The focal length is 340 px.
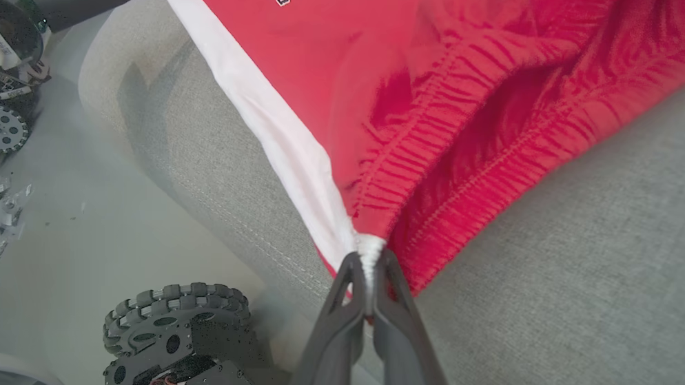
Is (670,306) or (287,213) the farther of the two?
(287,213)

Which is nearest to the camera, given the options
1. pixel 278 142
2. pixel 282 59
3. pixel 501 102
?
pixel 501 102

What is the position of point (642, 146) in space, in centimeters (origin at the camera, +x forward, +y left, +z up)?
(11.6, -10.8, 1.7)

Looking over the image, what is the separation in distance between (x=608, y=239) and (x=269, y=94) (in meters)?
0.179

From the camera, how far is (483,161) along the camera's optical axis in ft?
0.445

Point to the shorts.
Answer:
(475,58)

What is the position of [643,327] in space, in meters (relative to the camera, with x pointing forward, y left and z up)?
(0.095, -0.095, -0.042)

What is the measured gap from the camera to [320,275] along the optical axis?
0.161 meters

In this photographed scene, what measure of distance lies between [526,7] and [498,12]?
0.011m

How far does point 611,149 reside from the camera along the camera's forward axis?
0.398ft

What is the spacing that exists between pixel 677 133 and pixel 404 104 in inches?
3.97

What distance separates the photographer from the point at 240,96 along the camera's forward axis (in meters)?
0.211

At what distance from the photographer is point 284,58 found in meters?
0.216

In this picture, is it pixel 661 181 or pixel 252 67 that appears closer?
pixel 661 181

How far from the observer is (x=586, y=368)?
0.326ft

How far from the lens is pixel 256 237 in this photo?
0.616 ft

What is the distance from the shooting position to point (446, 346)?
0.125 meters

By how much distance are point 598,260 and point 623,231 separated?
0.013 metres
